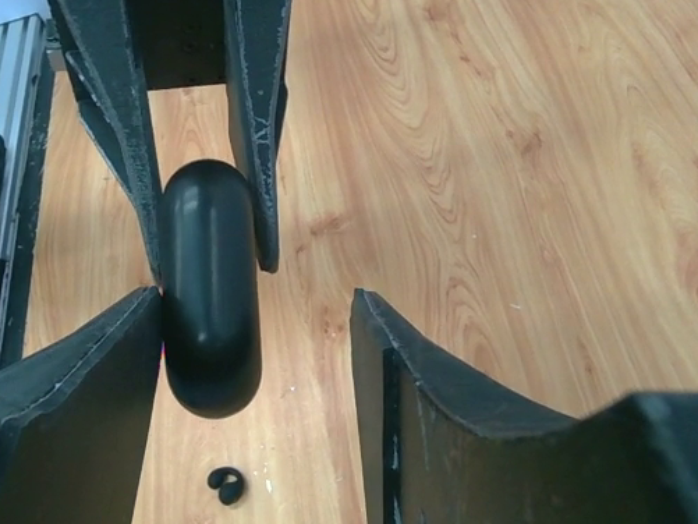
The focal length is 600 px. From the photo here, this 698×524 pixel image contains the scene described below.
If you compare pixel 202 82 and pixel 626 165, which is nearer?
pixel 202 82

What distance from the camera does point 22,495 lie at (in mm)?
63

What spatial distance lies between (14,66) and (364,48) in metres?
0.428

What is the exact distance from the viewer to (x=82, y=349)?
0.098m

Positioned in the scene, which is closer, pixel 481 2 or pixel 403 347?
pixel 403 347

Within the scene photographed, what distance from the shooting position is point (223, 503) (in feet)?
1.362

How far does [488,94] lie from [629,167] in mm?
133

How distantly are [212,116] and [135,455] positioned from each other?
51.7 centimetres

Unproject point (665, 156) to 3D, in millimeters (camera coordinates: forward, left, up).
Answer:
(495, -244, 83)

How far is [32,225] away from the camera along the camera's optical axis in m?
0.561

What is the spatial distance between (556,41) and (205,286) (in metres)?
0.522

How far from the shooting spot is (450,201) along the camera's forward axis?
50.4 cm

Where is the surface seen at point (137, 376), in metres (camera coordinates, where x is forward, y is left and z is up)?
(0.114, 0.042, -0.023)

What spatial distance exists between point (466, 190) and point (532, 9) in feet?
0.700

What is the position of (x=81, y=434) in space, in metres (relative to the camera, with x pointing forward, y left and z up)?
(0.082, 0.038, -0.025)

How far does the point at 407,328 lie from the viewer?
0.379ft

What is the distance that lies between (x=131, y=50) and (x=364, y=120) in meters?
0.423

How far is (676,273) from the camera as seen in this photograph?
1.489ft

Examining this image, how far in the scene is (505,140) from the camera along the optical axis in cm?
52.4

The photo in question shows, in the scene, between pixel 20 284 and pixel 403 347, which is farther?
pixel 20 284

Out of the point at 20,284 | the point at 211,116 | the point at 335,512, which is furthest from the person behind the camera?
the point at 211,116

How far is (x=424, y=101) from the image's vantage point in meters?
0.555

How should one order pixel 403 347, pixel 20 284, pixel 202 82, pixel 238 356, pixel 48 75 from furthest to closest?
pixel 48 75
pixel 20 284
pixel 202 82
pixel 238 356
pixel 403 347
